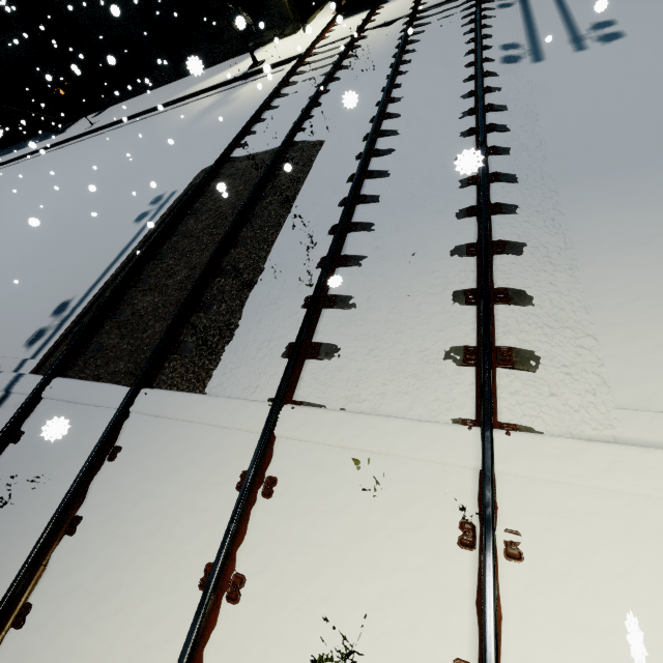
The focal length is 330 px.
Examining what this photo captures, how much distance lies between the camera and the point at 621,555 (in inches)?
85.9

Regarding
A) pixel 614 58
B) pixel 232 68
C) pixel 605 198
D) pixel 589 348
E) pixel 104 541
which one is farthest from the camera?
pixel 232 68

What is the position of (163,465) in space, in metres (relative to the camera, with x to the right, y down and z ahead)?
(-1.92, 1.53, 3.78)

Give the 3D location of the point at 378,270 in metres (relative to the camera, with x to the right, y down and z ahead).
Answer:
(0.66, -0.85, 4.66)

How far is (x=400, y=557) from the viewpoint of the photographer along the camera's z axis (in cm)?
255

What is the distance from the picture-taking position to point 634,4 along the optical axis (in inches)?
292

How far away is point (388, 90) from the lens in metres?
8.30

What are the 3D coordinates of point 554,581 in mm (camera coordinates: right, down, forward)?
(1488, 1667, 2209)

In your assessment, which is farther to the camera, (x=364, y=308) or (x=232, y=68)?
(x=232, y=68)

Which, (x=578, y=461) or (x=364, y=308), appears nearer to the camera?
(x=578, y=461)

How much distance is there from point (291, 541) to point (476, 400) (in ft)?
6.83

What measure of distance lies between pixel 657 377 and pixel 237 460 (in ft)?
13.3

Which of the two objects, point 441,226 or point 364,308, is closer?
point 364,308

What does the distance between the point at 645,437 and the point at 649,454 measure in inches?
13.0

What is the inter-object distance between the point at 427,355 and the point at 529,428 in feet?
3.78

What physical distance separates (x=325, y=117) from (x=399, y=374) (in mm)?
8479

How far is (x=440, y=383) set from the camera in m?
3.34

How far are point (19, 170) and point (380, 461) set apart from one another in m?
28.9

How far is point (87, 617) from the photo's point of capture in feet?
9.96

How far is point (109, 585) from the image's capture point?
315cm

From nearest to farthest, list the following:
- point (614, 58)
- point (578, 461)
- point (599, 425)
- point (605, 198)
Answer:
point (578, 461) → point (599, 425) → point (605, 198) → point (614, 58)

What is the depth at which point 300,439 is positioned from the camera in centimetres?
340

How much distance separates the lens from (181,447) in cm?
384
